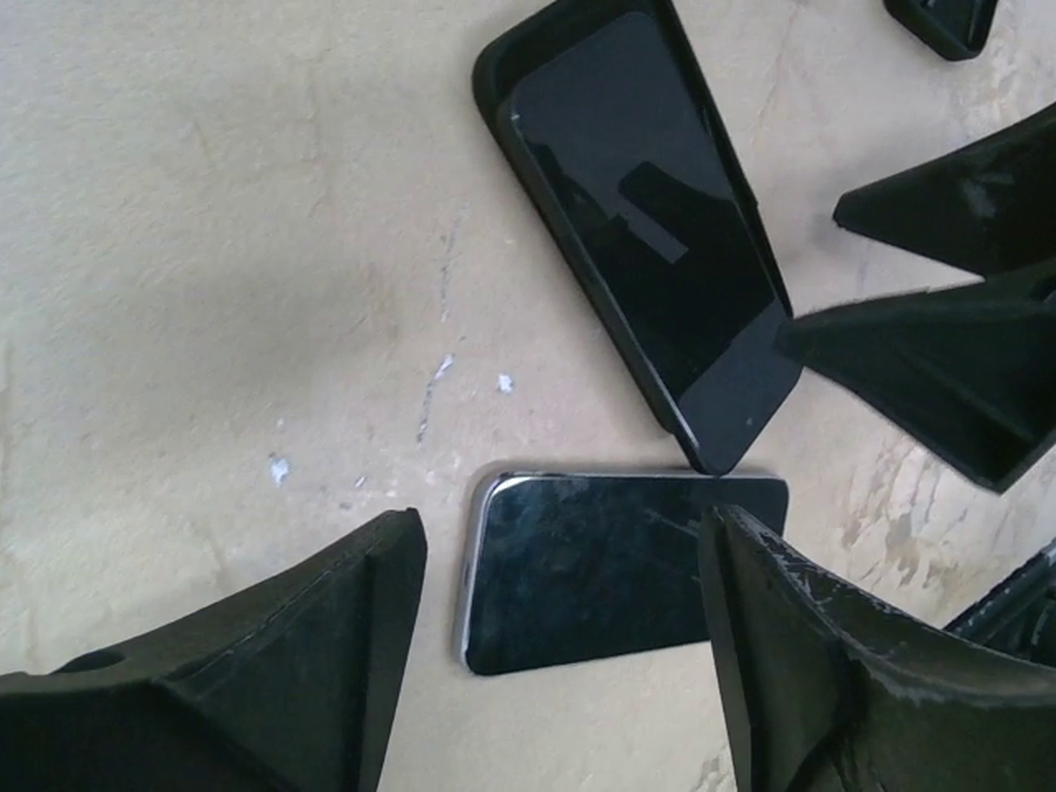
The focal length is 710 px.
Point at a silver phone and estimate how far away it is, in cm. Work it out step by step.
Location: (601, 570)
Edge pixels: (617, 656), (625, 466)
Size in pixels = sqrt((625 - 617)**2 + (656 - 466)**2) = 190 px
Actual size ~ 7.2 cm
Distance from the camera = focal length * actual size / size in pixels = 710 * 7.2 / 190 = 26.9 cm
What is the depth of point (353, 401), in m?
0.199
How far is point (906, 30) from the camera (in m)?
0.312
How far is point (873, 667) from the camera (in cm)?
6.8
